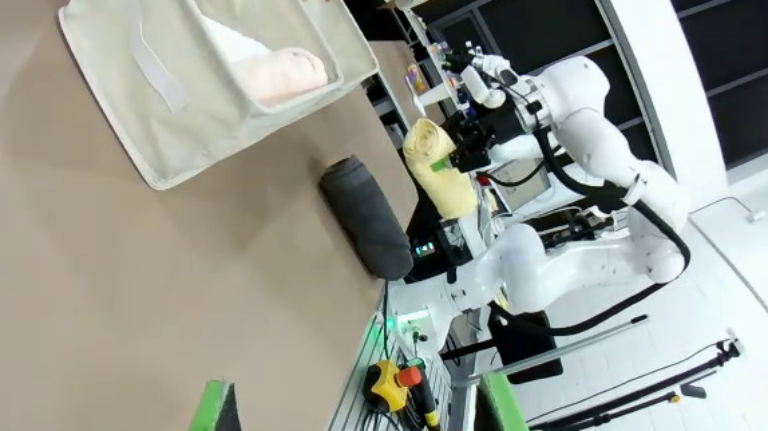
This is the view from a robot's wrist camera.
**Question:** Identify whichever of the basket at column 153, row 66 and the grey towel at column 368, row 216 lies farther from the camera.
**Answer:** the grey towel

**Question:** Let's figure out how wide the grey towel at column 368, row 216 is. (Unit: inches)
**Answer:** 3.2 inches

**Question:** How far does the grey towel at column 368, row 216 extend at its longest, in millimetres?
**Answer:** 209 millimetres

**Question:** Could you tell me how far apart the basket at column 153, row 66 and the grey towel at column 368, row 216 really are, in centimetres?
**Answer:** 42.2 centimetres

